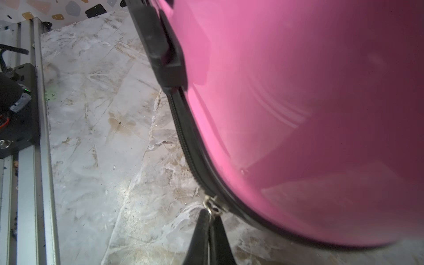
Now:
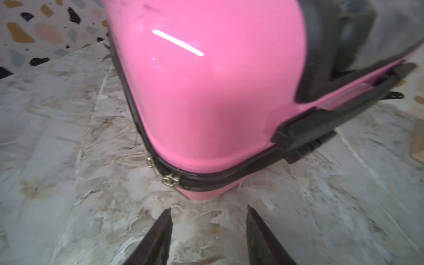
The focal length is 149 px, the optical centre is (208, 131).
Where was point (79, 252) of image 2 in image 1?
[149, 195]
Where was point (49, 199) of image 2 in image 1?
[129, 135]
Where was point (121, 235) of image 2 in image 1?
[188, 195]
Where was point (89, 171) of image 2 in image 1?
[163, 120]
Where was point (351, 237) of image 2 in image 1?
out of view
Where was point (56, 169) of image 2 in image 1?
[136, 110]
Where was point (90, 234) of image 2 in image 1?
[160, 182]
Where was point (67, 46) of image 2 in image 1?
out of view
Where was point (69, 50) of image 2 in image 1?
out of view
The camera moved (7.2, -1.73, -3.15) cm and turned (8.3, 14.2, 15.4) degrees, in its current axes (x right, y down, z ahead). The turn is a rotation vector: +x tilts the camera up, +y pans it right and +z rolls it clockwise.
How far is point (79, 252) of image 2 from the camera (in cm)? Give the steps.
In image 1: (149, 195)
Lens distortion: small, but non-square pixels can throw off triangulation
Depth by eye ≈ 19.0 cm
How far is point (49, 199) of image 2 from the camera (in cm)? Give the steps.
In image 1: (129, 135)
Lens distortion: small, but non-square pixels can throw off triangulation
Depth by eye ≈ 22.5 cm
